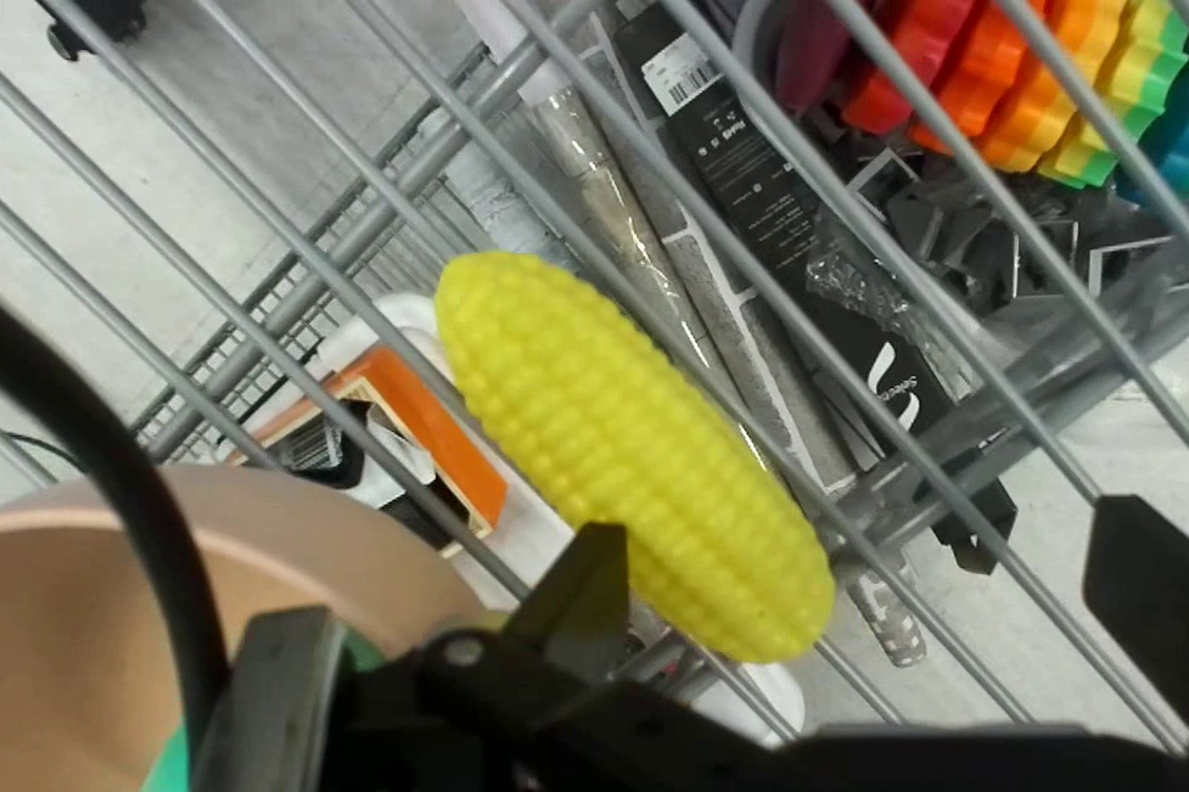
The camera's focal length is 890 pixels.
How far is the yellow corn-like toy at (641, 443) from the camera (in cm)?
15.5
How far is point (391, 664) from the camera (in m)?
0.103
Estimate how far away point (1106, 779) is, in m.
0.090
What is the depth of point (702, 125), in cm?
59.3
